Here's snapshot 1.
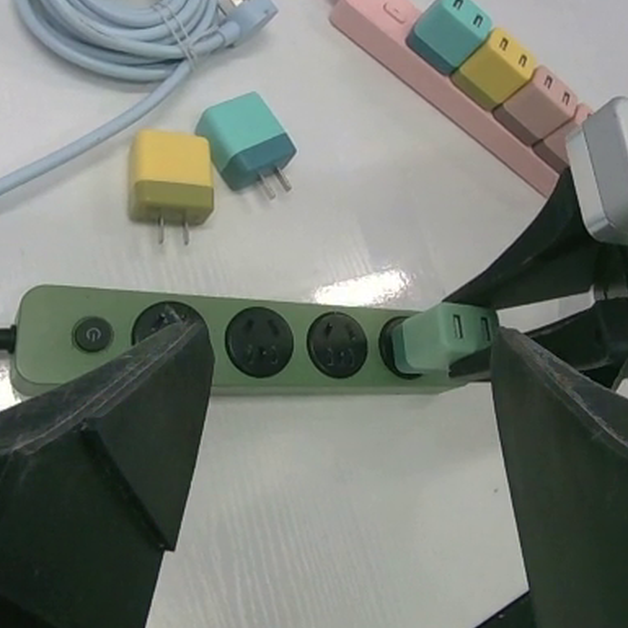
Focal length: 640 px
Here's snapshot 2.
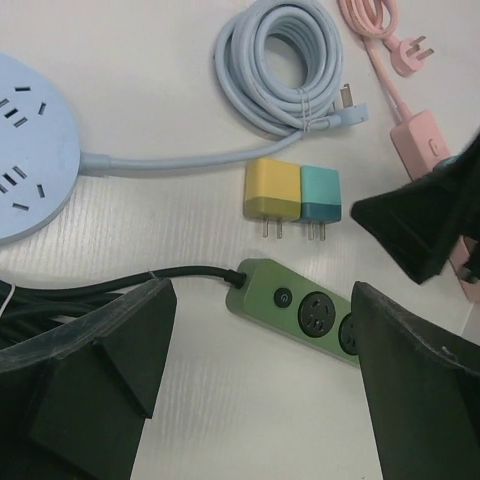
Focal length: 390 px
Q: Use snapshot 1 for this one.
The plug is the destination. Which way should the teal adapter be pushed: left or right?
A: Left.
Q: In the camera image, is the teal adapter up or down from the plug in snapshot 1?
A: Up.
